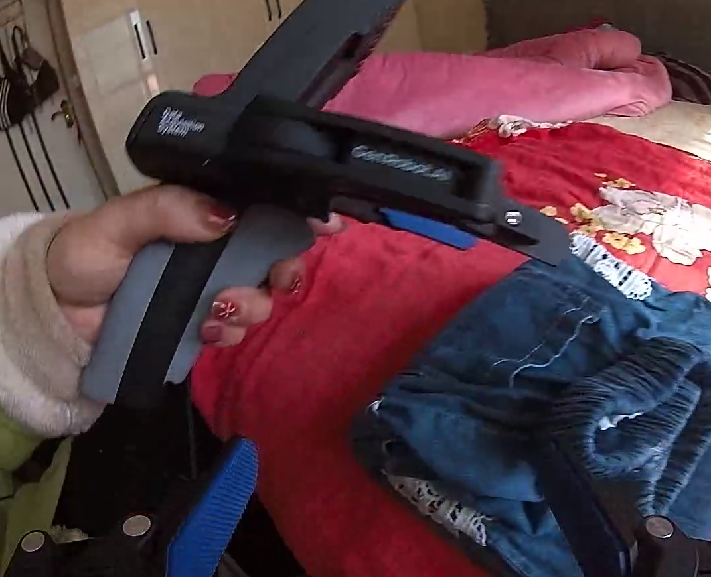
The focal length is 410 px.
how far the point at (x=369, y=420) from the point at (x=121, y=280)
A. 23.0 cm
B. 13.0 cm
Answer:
B
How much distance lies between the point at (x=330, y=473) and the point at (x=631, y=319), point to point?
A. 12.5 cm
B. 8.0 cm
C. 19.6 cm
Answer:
C
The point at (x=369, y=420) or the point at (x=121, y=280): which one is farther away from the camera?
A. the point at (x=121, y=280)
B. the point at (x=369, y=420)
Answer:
B
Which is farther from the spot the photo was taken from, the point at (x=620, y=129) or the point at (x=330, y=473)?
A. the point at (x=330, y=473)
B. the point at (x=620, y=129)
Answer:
B
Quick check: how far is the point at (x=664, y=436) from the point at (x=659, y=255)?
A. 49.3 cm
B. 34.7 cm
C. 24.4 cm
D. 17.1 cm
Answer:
C
